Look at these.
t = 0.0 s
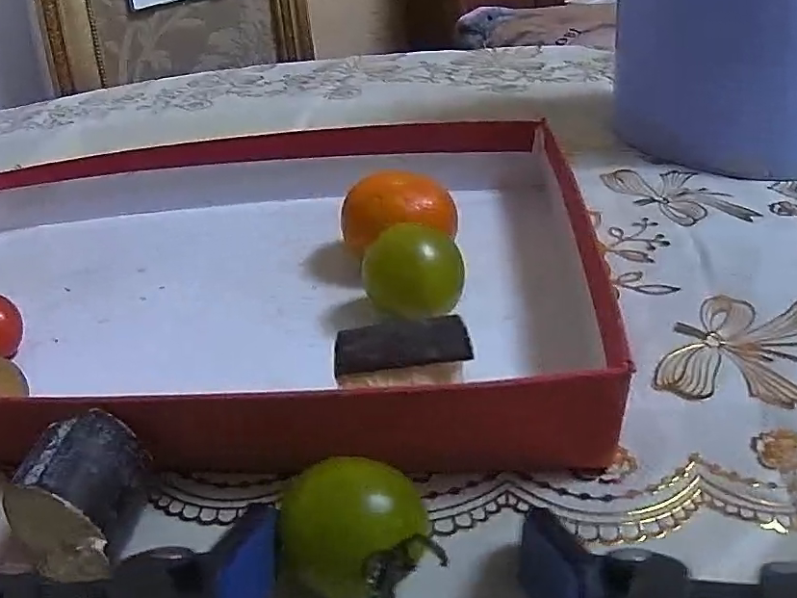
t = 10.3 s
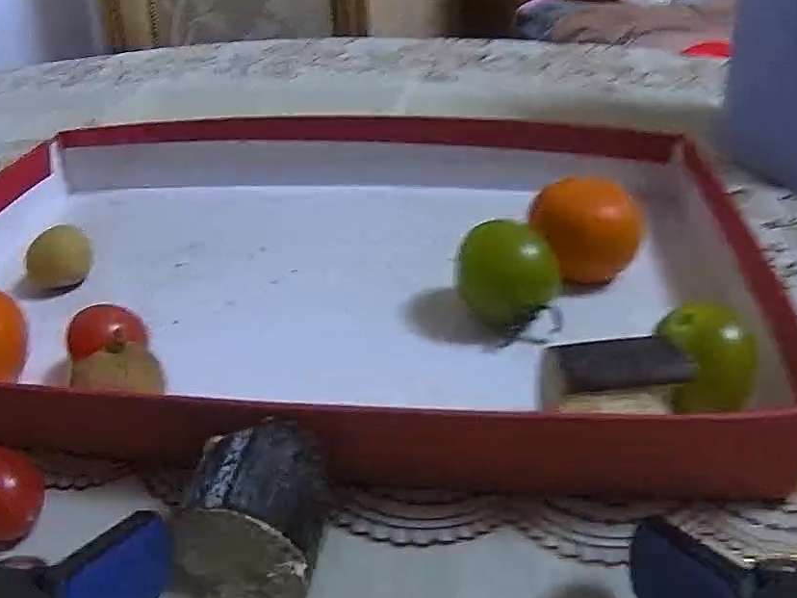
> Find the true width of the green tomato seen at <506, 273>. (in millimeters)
34 millimeters.
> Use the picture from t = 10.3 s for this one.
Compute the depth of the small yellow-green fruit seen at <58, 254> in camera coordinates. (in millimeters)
262 millimeters.
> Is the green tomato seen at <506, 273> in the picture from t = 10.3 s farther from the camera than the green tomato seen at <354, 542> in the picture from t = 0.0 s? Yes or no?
Yes.
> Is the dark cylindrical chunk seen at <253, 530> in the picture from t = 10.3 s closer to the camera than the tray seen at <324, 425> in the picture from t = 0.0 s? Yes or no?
Yes.
